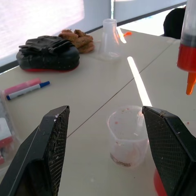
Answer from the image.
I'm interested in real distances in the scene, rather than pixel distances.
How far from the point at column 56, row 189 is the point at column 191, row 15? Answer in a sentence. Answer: It's about 180 mm.
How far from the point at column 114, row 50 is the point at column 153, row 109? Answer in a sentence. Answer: It's about 534 mm.
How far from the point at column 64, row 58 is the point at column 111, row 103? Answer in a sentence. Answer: It's about 227 mm.
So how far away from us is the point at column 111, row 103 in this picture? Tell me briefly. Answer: 418 mm, roughly.
